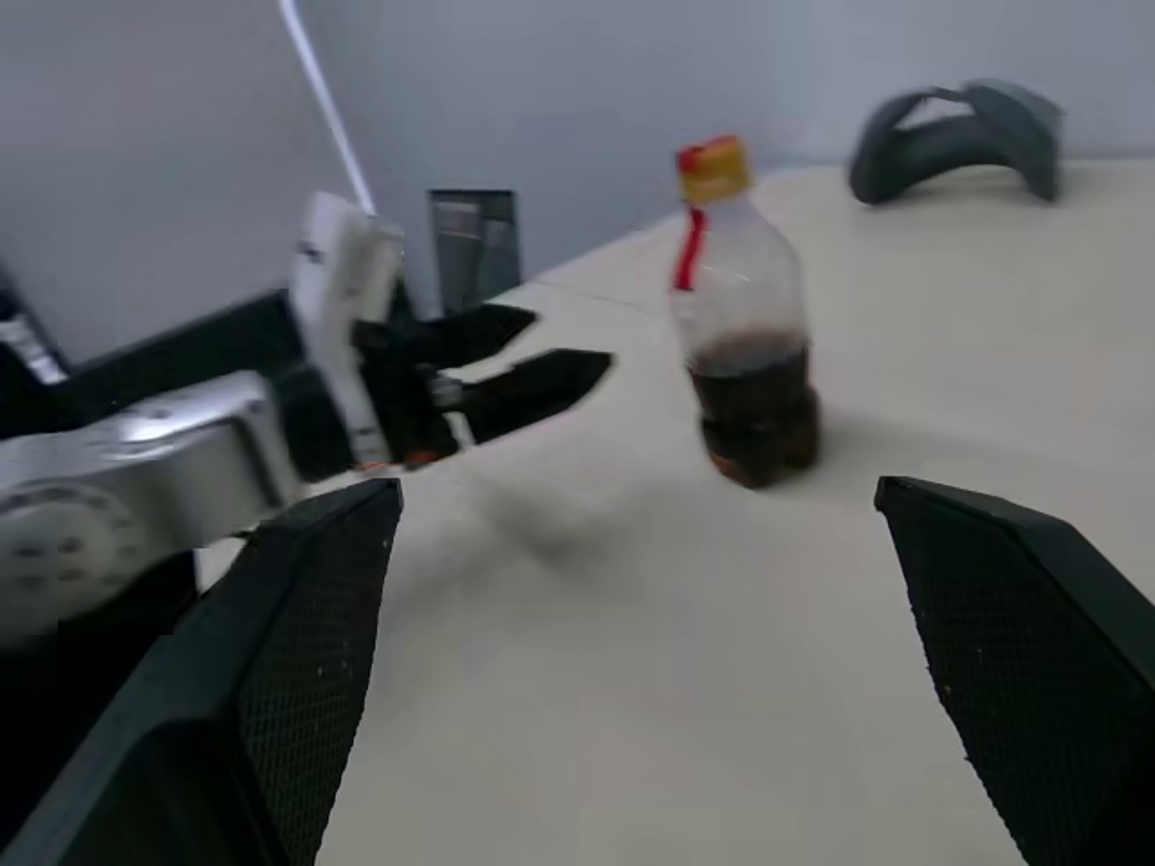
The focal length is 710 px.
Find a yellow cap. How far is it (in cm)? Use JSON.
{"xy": [715, 172], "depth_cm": 29.5}
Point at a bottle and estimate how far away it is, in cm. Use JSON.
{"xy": [740, 305], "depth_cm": 30.7}
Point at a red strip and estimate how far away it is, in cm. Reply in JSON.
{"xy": [683, 280], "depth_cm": 31.3}
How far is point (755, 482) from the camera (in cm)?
34.3
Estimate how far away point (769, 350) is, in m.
0.312
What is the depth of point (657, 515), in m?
0.351
